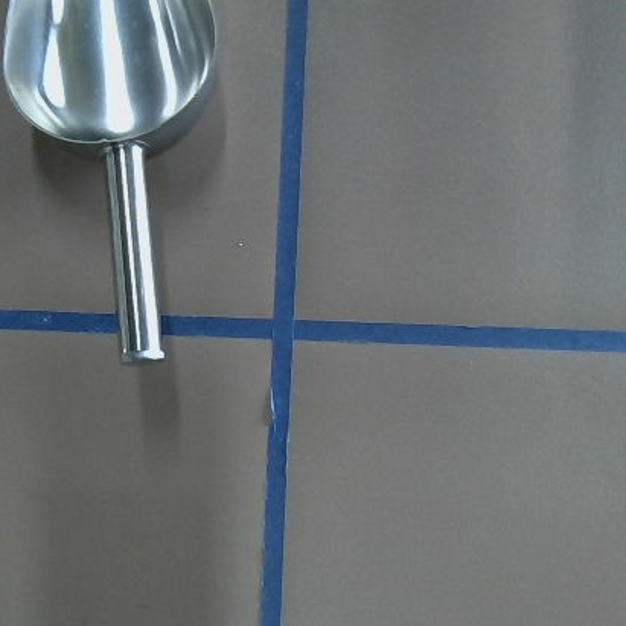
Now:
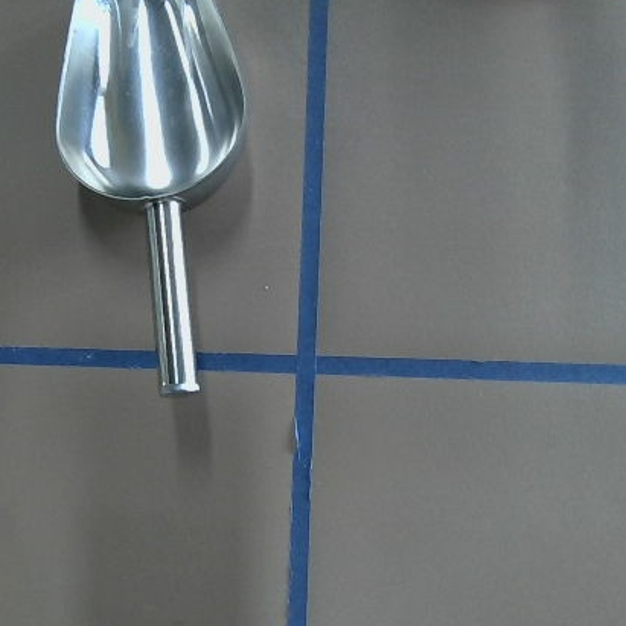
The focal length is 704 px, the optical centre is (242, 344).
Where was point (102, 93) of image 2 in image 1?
[57, 24]
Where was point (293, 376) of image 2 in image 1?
[268, 342]
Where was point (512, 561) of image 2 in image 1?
[500, 540]
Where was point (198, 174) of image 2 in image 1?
[165, 116]
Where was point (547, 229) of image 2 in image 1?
[547, 182]
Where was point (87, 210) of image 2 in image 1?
[41, 156]
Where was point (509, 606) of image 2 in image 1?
[496, 588]
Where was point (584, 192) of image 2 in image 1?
[588, 142]
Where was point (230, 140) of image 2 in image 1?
[200, 80]
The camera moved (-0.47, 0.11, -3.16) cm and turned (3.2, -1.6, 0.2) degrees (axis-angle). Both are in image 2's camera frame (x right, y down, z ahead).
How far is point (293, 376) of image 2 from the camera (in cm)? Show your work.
Same point in image 1: (268, 342)
Lens distortion: small
Corrected for the turn = (268, 342) rotated by (-3.2, 1.6, -0.2) degrees = (288, 381)
Parallax in x = 288 - 293 = -5 px, too small to triangulate
Depth by eye: about 37.5 cm
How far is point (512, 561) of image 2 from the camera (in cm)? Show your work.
Same point in image 1: (500, 540)
Lens distortion: small
Corrected for the turn = (500, 540) rotated by (-3.2, 1.6, -0.2) degrees = (528, 585)
Parallax in y = 585 - 561 = 24 px
Pixels from centre = 585 - 344 = 241 px
Depth = (focal length * move down - pixels from centre * move ahead) / parallax = (704 * 0.11 - 241 * (-3.16)) / 24 = (77.44 - (-761.56)) / 24 = 839 / 24 = 35.0 cm
